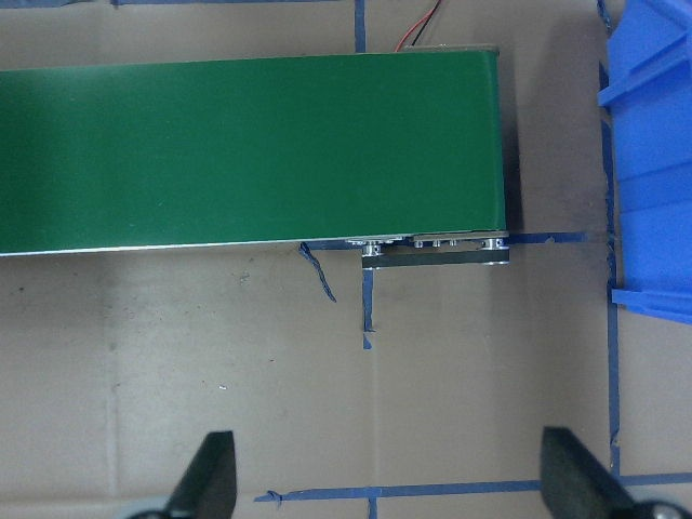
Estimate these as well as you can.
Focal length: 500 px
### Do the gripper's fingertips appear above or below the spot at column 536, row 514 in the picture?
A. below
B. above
B.

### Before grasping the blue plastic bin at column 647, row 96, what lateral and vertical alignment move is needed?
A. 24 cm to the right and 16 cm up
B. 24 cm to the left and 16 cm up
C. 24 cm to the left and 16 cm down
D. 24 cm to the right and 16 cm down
A.

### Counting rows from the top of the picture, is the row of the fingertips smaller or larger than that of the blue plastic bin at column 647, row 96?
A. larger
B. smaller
A.

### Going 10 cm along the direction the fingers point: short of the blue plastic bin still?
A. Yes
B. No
A.

